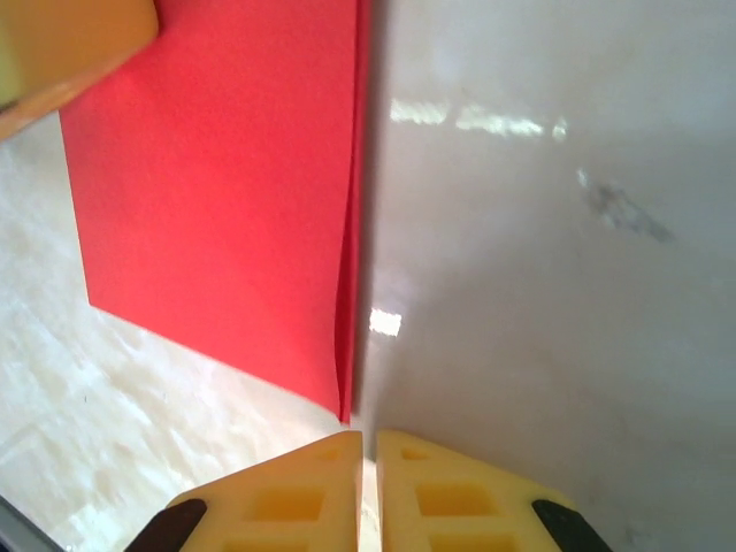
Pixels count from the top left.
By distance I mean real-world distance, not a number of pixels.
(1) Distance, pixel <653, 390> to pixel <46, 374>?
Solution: About 18.7 centimetres
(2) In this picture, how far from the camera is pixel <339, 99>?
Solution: About 7.4 centimetres
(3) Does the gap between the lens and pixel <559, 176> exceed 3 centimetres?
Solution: Yes
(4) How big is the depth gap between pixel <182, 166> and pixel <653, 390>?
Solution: About 3.4 centimetres
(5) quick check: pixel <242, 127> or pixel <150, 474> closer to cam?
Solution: Pixel <242, 127>
